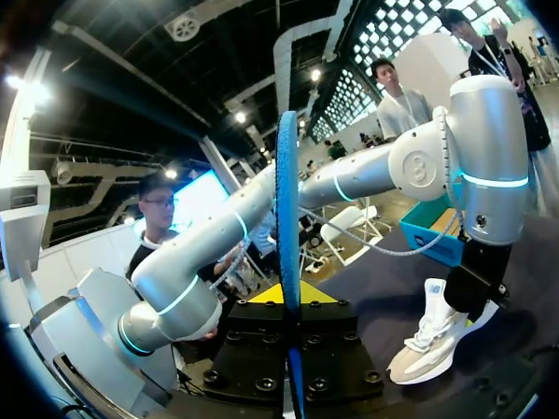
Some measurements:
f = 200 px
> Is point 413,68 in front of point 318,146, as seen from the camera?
yes
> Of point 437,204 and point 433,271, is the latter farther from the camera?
no
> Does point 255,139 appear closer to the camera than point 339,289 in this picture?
no
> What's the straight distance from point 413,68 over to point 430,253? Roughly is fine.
5771mm
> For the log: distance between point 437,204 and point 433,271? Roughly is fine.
345mm
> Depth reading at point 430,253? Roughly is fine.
537mm
